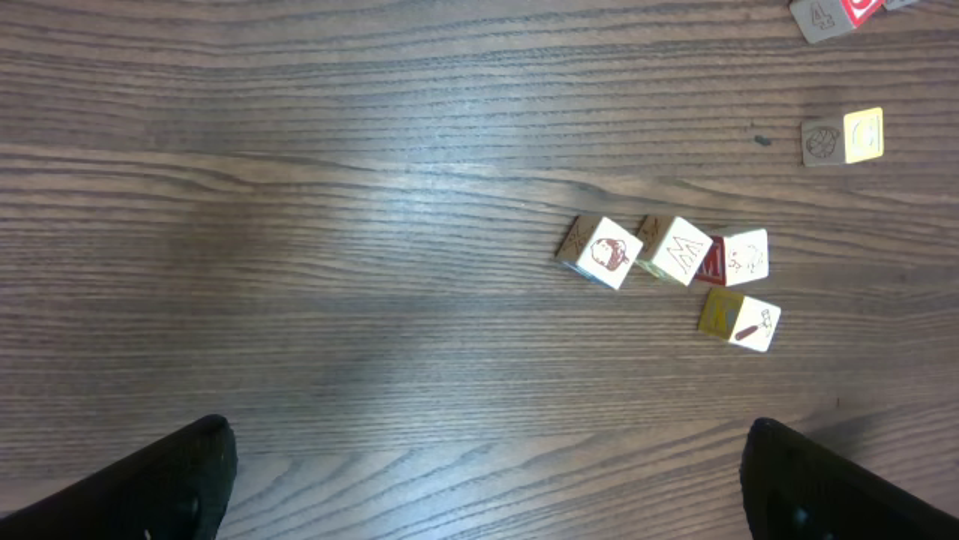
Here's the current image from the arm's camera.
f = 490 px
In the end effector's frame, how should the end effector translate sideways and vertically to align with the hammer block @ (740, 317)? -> Right by 15.7cm, down by 8.1cm
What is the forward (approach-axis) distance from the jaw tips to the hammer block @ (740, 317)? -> 18.0cm
